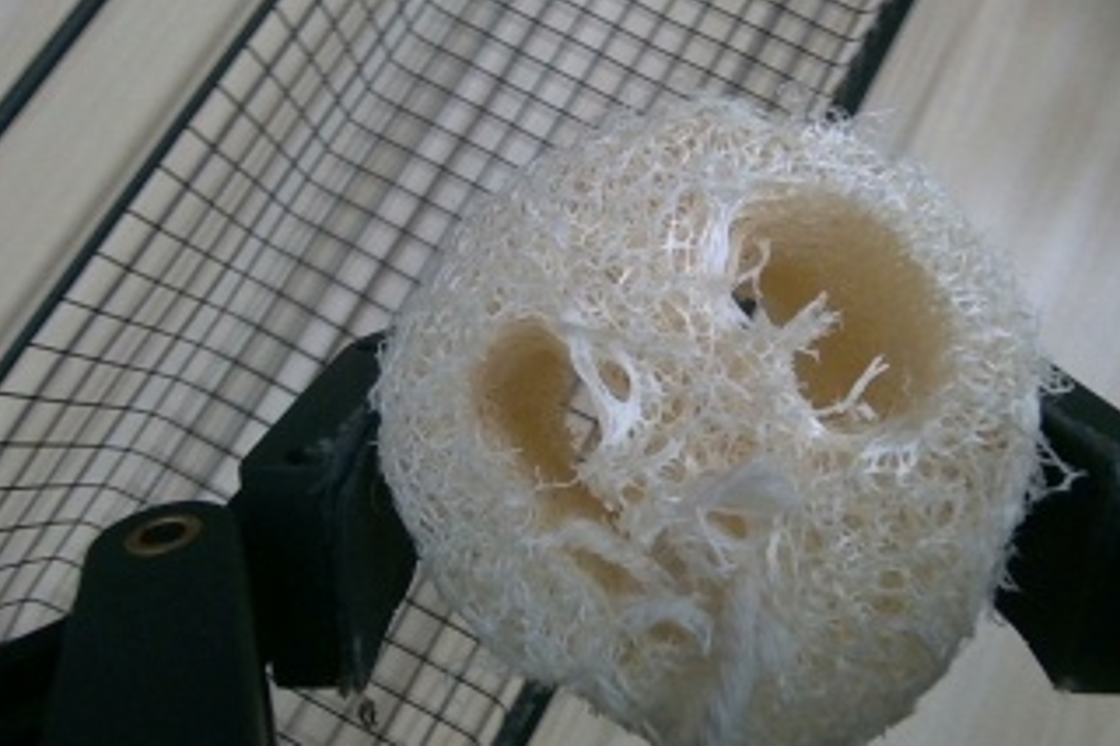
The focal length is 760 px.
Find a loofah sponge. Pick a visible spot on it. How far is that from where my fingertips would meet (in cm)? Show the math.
Where the fingertips would meet: at (677, 376), depth ≈ 11.4 cm
Loofah sponge: at (708, 390), depth ≈ 6.6 cm
Ahead = object depth - fingertip depth = 6.6 - 11.4 = -4.8 cm
Right of the fingertips ≈ -0.1 cm
Down from the fingertips ≈ -0.2 cm
Total distance = √(ahead² + right² + down²) = √((-4.8)² + (-0.1)² + (-0.2)²) = 4.8 cm
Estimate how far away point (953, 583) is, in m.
0.064
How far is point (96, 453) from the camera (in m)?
0.244
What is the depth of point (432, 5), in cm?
27.8
